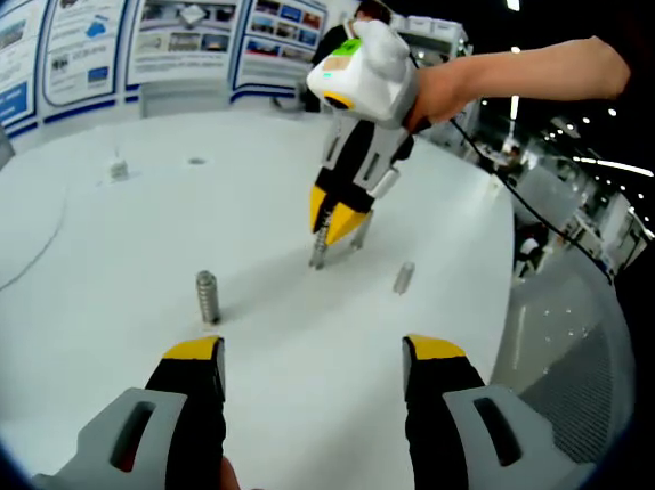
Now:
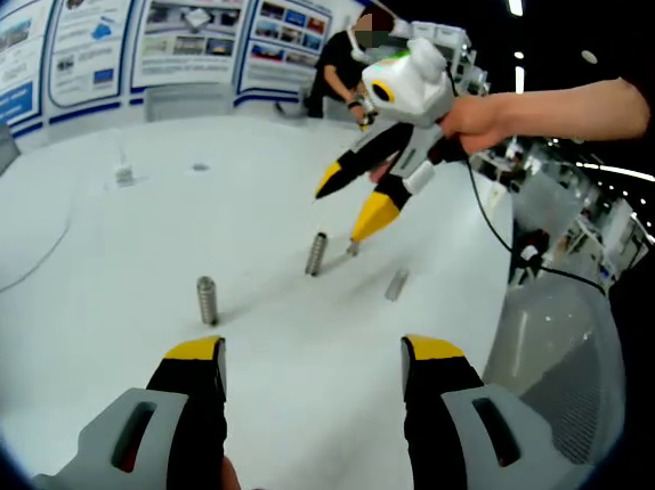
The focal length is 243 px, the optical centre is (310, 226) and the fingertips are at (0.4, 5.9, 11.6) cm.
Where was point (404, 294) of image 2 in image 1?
[411, 287]
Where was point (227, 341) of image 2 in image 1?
[226, 341]
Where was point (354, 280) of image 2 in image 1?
[357, 274]
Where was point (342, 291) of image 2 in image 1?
[345, 285]
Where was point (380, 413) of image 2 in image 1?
[380, 410]
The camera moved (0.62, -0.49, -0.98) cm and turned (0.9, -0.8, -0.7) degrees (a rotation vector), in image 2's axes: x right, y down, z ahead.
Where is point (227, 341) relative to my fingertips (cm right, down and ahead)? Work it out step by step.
Match in image 1: (226, 341)
Lens distortion: too large to triangulate
Depth ~ 19.0 cm
Right of the camera ~ -7.3 cm
Down from the camera ~ 10.2 cm
From the fingertips = (right, down, depth) - fingertips = (-7.3, 10.2, 19.0) - (0.4, 5.9, 11.6) = (-7.7, 4.3, 7.4) cm
If I closed now, would that point be between the fingertips? no
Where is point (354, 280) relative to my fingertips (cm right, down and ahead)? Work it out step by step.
Match in image 1: (357, 274)
Lens distortion: small
Corrected for the turn = (357, 274) rotated by (-0.9, 0.8, 0.7) degrees = (360, 279)
Disparity in x = 360 - 354 = 6 px, too small to triangulate
Depth ~ 29.0 cm
Right of the camera ~ 5.4 cm
Down from the camera ~ 6.7 cm
From the fingertips = (right, down, depth) - fingertips = (5.4, 6.7, 29.0) - (0.4, 5.9, 11.6) = (5.0, 0.8, 17.4) cm
If I closed now, would that point be between the fingertips? no
